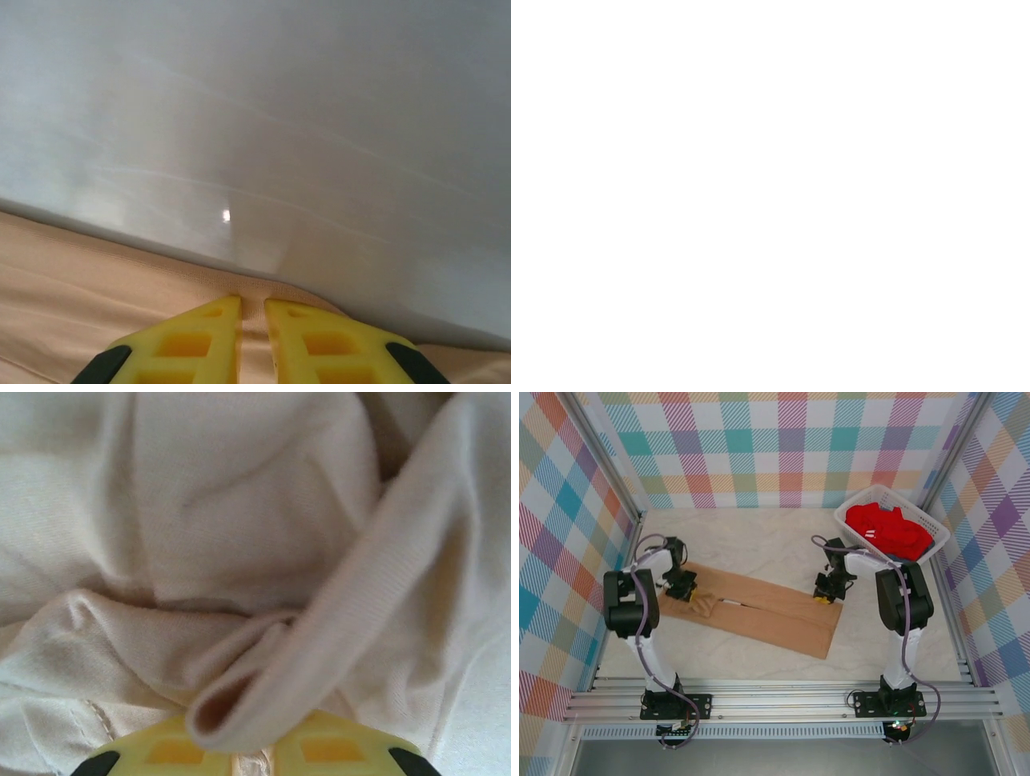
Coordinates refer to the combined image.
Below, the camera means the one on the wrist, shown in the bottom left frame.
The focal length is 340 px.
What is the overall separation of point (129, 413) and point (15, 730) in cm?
9.5

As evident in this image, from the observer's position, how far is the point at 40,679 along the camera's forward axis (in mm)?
84

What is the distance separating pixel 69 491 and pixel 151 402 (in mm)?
27

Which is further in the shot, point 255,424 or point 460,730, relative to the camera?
point 460,730

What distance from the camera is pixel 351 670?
0.282ft

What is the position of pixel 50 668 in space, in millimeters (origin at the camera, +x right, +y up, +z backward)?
(-51, -21, -83)

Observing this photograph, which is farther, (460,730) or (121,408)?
(460,730)

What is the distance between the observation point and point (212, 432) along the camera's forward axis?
0.218ft

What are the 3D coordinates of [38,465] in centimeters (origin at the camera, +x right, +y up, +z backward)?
(-4.6, 2.5, -7.0)

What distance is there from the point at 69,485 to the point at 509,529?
0.094 metres

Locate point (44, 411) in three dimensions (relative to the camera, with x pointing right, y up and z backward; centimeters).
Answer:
(-4.1, 3.4, -6.6)

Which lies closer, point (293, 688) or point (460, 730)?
point (293, 688)

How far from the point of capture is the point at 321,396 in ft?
0.203

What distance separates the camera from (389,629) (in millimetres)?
82

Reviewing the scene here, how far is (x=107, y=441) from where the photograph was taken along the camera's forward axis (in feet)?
0.221

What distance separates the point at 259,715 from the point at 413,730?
0.166ft

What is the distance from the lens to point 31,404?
2.56 inches

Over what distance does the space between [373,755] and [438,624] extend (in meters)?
0.037

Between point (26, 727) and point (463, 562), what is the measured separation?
12.3cm

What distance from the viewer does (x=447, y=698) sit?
0.092 meters

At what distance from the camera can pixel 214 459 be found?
0.069m
